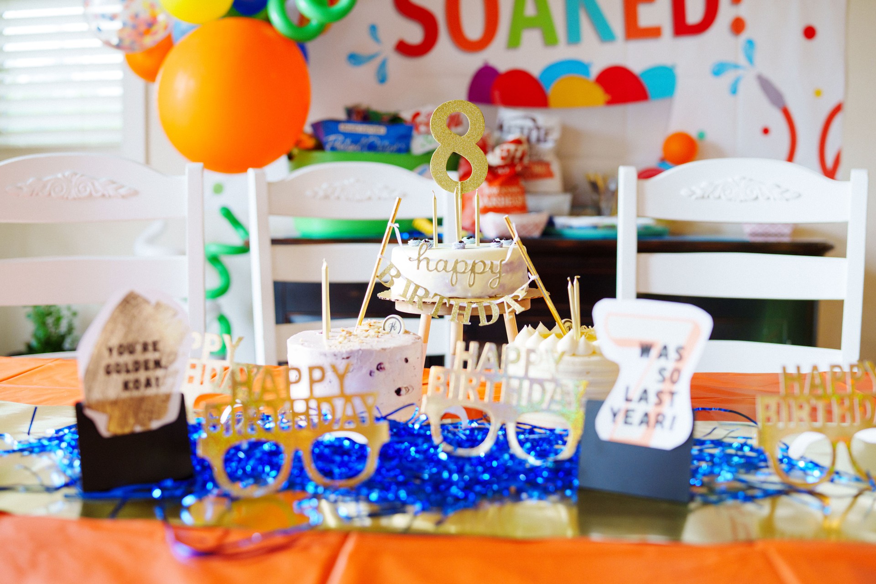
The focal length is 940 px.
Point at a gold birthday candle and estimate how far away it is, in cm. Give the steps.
Location: (461, 149)
Endpoints: (457, 100), (459, 238)
Size in pixels = sqrt((459 - 457)^2 + (238 - 100)^2) = 138 px
Real size: about 14.1 cm
Distance from the camera = focal length * real size / size in pixels = 940 * 14.1 / 138 = 96.0 cm
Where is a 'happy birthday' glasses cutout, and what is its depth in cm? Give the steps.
Location: (285, 423)
Endpoints: (203, 421), (387, 426)
Size in pixels = sqrt((387 - 203)^2 + (426 - 421)^2) = 184 px
Real size: about 13.5 cm
Distance from the camera = focal length * real size / size in pixels = 940 * 13.5 / 184 = 69.0 cm
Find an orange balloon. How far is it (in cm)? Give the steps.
Location: (233, 95)
Endpoints: (187, 158), (278, 33)
Size in pixels = sqrt((278 - 187)^2 + (158 - 33)^2) = 155 px
Real size: about 29.5 cm
Distance from the camera = focal length * real size / size in pixels = 940 * 29.5 / 155 = 178.9 cm
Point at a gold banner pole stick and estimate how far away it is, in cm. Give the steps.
Location: (378, 263)
Endpoints: (357, 326), (399, 197)
Size in pixels = sqrt((399 - 357)^2 + (326 - 197)^2) = 136 px
Real size: about 12.7 cm
Distance from the camera = focal length * real size / size in pixels = 940 * 12.7 / 136 = 87.8 cm
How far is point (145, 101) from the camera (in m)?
2.431
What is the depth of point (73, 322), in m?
2.495
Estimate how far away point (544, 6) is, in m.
2.306
